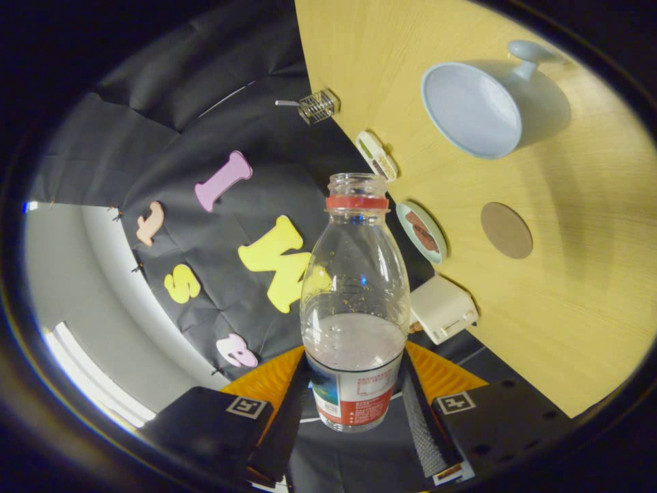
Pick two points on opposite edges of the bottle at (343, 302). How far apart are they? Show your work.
Real size ~ 5.3 cm
Edges: (300, 302), (409, 302)
Apparent size = 409 - 300 = 109 px
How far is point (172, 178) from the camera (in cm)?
75.2
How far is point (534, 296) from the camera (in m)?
0.29
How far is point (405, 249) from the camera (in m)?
0.75
